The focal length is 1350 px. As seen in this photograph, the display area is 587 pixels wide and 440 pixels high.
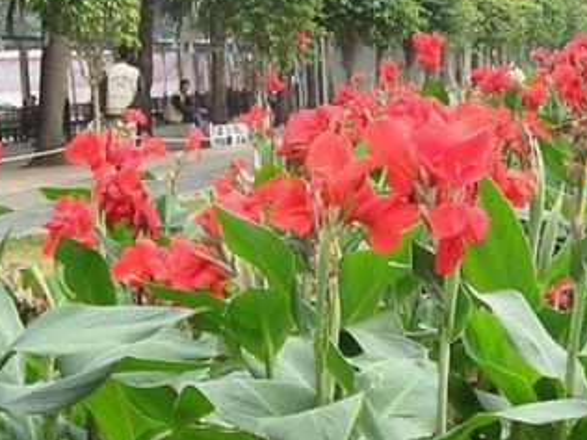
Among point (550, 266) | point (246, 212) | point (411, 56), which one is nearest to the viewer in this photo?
point (246, 212)

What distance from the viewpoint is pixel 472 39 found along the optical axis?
83.7 feet

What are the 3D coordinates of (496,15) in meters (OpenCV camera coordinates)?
(3.90, -3.91, 26.01)

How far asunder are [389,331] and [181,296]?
426 mm

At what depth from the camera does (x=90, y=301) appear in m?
2.03

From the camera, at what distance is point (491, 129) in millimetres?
1517

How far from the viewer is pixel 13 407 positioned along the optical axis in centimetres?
146

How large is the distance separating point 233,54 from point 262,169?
29.6 meters

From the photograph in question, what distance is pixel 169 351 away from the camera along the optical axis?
1.62 meters

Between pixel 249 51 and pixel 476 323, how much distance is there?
17436 millimetres

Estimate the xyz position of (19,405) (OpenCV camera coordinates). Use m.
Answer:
(-0.29, 0.20, 1.46)

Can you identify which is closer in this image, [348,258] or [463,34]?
[348,258]

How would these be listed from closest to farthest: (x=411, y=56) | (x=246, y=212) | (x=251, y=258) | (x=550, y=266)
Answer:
(x=251, y=258), (x=246, y=212), (x=550, y=266), (x=411, y=56)

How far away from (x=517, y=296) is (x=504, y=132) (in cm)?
138

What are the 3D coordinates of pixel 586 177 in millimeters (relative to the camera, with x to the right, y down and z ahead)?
(415, -61, 1911)

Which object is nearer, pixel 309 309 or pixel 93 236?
pixel 309 309

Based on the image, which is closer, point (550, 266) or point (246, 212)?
point (246, 212)

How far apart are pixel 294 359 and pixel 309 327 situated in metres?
0.07

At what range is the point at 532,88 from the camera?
5075 mm

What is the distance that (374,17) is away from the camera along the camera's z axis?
19029mm

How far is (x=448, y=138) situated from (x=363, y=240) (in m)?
0.75

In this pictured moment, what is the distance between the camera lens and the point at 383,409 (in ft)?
5.82

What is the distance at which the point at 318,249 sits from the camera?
1.55 m
